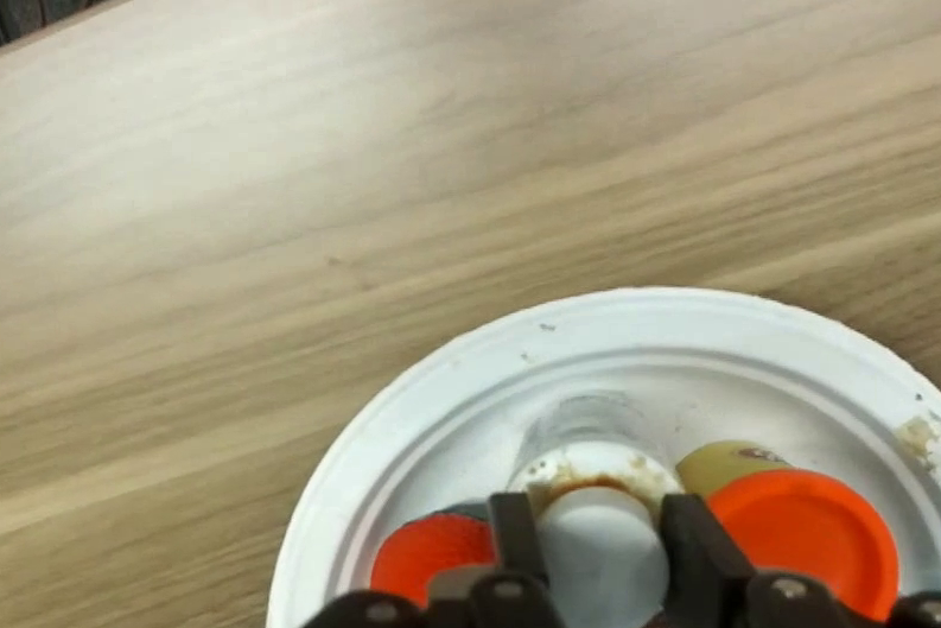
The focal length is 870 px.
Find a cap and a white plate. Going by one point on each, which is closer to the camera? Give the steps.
Cap: pixel (803, 524), depth: about 20.3 cm
White plate: pixel (741, 369), depth: about 23.5 cm
Compare the depths: 20.3 < 23.5
Answer: cap
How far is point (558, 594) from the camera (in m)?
0.163
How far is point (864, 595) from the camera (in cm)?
20.5
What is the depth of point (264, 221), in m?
0.246
